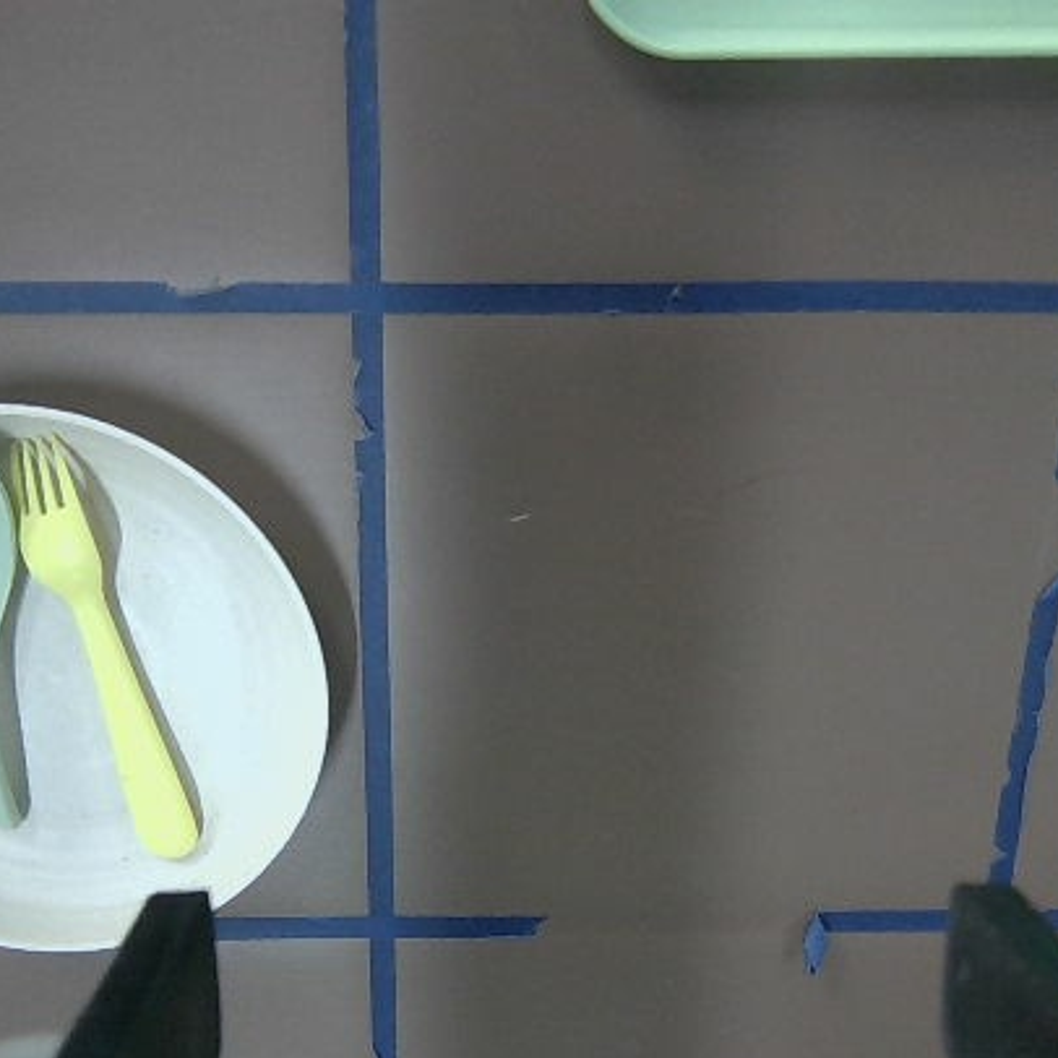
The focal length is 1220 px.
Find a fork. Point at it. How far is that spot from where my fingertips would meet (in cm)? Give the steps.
Where the fingertips would meet: pixel (578, 917), depth ≈ 15.9 cm
Fork: pixel (56, 535), depth ≈ 39.5 cm
Forward = object depth − fingertip depth = 39.5 − 15.9 = 23.6 cm
Right of the fingertips ≈ -15.2 cm
Down from the fingertips ≈ -6.6 cm
Straight-line distance = √(forward² + right² + down²) = √(23.6² + (-15.2)² + (-6.6)²) = 28.8 cm
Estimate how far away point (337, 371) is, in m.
0.40
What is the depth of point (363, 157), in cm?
37.9
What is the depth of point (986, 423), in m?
0.41
